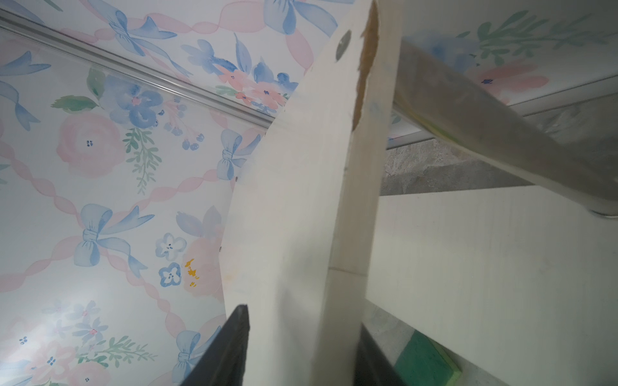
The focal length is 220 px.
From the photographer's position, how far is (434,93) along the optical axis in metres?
0.108

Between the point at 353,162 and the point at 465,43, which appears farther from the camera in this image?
the point at 465,43

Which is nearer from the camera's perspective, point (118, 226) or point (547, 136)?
point (547, 136)

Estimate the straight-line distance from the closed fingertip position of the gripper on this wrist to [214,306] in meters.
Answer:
0.645

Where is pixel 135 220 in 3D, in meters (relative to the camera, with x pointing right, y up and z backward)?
(-0.410, -0.068, -0.567)

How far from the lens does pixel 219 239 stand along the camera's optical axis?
0.641m

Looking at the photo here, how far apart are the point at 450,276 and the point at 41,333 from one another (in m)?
0.855

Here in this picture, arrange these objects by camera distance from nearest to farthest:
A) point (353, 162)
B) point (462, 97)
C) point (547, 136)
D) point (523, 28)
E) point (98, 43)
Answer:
point (353, 162) < point (462, 97) < point (547, 136) < point (523, 28) < point (98, 43)

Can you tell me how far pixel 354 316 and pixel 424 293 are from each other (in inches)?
12.97

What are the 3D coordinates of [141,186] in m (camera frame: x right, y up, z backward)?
(-0.399, 0.017, -0.575)

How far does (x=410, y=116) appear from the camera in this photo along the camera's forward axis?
11.1 cm

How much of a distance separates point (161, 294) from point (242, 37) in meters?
0.614

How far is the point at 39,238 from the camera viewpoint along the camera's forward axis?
0.499m

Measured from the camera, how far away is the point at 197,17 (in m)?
0.360

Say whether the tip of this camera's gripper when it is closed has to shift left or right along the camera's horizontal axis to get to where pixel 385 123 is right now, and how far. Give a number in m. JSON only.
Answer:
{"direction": "right", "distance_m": 0.033}

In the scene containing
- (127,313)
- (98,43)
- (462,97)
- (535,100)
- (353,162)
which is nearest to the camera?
(353,162)

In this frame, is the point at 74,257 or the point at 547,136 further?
the point at 74,257

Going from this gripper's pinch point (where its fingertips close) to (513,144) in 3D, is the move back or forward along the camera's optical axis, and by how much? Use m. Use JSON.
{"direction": "forward", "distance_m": 0.035}

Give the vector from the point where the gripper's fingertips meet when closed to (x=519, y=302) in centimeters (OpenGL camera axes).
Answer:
(23.8, -5.6, -13.1)

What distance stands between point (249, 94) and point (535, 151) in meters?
0.555

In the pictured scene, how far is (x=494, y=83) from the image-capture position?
0.320 m

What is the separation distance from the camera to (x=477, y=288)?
262mm

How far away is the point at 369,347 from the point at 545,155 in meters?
0.170

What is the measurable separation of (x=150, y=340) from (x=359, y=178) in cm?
75.4

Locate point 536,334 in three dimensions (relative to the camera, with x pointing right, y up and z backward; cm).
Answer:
(23.6, -12.8, -20.9)

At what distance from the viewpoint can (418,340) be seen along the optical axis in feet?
1.186

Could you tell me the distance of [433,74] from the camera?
10.6 centimetres
